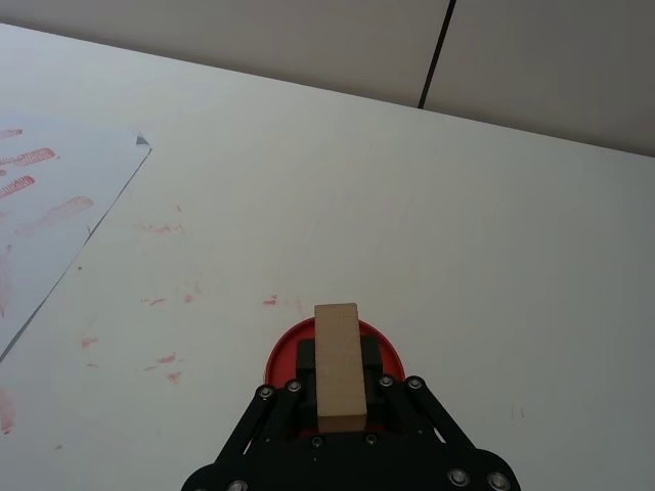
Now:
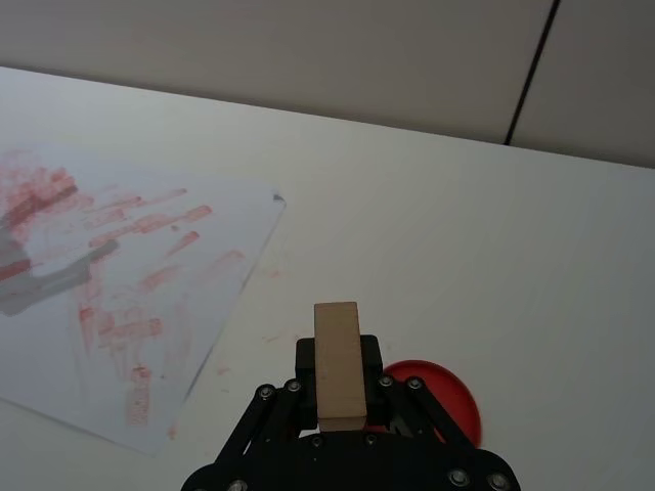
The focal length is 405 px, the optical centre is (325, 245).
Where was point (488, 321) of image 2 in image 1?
[404, 277]
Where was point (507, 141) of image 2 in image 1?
[420, 105]
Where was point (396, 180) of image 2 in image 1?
[307, 136]
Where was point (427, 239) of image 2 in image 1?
[339, 195]
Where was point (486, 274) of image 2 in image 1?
[401, 230]
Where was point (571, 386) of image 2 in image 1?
[488, 338]
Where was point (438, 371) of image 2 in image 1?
hidden
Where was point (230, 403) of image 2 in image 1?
[94, 379]
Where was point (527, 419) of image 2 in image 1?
[446, 375]
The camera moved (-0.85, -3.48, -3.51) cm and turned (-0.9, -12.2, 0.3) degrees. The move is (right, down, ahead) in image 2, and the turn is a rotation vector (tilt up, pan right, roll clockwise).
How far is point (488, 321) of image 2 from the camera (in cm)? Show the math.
Same point in image 1: (404, 277)
Lens distortion: small
Without the rotation = (404, 277) rotated by (0.9, 12.2, -0.3) degrees = (499, 272)
Parallax in y = 272 - 321 = -49 px
Pixels from centre = 272 - 245 = 27 px
Depth = (focal length · move down - pixels from centre · move ahead) / parallax = (405 · (-3.48) - 27 · (-3.51)) / (-49) = (-1409.4 - (-94.77)) / (-49) = -1314.63 / (-49) = 26.8 cm
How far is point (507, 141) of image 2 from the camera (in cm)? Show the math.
Same point in image 1: (420, 105)
Lens distortion: small
Without the rotation = (420, 105) rotated by (0.9, 12.2, -0.3) degrees = (517, 86)
Parallax in y = 86 - 141 = -55 px
Pixels from centre = 86 - 245 = -159 px
Depth = (focal length · move down - pixels from centre · move ahead) / parallax = (405 · (-3.48) - (-159) · (-3.51)) / (-55) = (-1409.4 - 558.09) / (-55) = -1967.49 / (-55) = 35.8 cm
